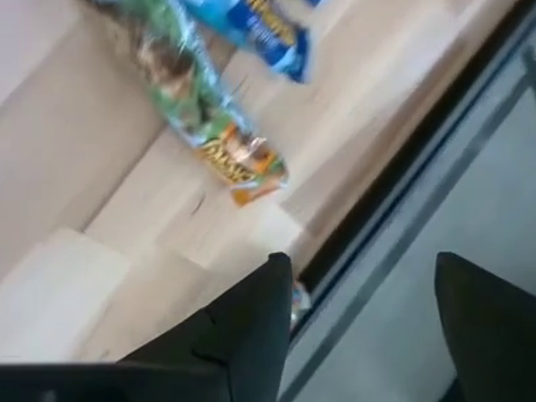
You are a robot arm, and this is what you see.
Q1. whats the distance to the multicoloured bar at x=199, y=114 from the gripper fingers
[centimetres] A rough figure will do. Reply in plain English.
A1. Close to 13 cm.

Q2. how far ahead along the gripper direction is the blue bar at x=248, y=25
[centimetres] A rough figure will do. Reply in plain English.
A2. 11 cm forward.

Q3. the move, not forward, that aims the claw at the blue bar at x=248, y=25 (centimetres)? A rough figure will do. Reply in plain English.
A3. Just 5 cm left and 6 cm up.

